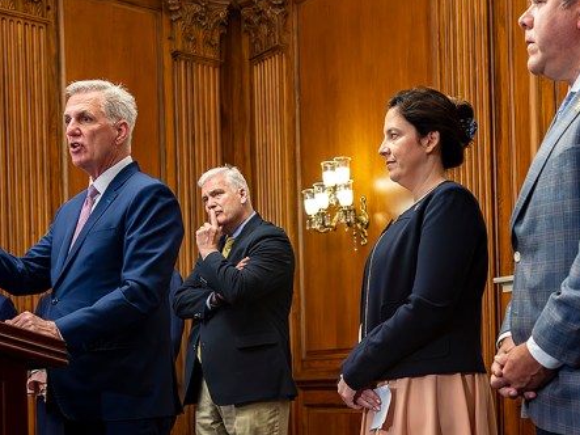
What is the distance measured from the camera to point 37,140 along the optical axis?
6531 millimetres

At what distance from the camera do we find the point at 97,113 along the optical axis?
2490 mm

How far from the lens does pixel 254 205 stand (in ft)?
24.3

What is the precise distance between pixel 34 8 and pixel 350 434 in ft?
11.7

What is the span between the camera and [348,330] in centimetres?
655

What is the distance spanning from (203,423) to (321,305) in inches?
133

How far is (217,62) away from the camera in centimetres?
752

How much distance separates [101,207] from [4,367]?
624mm

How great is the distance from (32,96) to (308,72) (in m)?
1.97

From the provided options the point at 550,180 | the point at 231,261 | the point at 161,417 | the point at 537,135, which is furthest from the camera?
the point at 537,135

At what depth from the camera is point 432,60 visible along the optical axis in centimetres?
612

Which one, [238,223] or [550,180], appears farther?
[238,223]

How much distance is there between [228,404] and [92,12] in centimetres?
441

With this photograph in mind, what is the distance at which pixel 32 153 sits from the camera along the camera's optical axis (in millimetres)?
6500

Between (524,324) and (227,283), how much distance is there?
1652 mm

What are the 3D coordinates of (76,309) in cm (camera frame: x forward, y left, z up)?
(234, 52, -22)

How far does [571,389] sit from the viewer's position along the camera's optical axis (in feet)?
4.93

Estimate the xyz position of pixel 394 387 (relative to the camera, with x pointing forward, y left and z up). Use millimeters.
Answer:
(2199, -238, -385)

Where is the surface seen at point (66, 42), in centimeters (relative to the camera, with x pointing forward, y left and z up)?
(681, 157, 122)

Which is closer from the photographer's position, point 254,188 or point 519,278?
point 519,278

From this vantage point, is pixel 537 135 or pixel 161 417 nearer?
pixel 161 417

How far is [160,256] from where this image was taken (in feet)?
7.56

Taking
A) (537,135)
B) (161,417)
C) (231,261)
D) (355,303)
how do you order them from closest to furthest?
(161,417) → (231,261) → (537,135) → (355,303)
